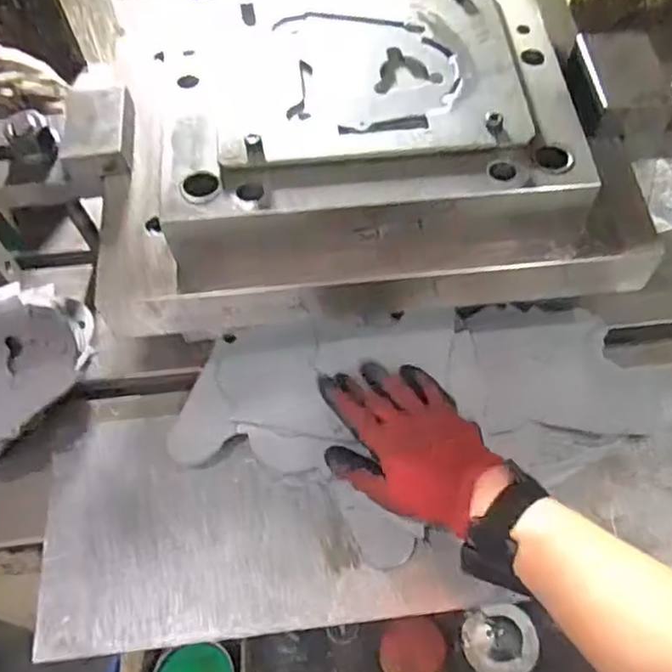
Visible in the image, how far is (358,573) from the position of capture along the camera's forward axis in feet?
1.72

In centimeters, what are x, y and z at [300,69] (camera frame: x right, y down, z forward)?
(-2.8, -21.2, 53.9)

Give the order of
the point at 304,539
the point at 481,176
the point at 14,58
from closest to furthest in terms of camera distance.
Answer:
the point at 481,176, the point at 304,539, the point at 14,58

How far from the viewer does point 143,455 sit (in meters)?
0.57

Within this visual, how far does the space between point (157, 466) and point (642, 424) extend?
0.44 metres

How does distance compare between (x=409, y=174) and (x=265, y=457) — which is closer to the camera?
(x=409, y=174)

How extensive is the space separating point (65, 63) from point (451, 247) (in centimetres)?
61.9

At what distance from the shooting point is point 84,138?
0.56 meters

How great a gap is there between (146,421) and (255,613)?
7.53 inches

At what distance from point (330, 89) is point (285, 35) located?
7.5 centimetres

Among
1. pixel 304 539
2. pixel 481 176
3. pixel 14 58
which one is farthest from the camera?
pixel 14 58

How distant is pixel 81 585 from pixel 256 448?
0.18 meters

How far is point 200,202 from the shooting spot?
0.48 m

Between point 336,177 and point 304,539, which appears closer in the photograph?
point 336,177

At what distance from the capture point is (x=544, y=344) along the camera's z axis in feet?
1.97

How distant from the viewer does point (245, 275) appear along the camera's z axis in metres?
0.52

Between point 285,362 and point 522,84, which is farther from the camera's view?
point 285,362

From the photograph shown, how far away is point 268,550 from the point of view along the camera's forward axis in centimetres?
54.0

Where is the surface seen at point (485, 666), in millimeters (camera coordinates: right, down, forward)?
(133, 294, 548)

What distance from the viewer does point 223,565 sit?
1.765 ft

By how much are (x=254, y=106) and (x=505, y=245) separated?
22.2 centimetres

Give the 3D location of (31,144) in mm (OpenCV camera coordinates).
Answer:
(-252, -157, 566)

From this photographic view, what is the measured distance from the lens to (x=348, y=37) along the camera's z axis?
0.56 meters
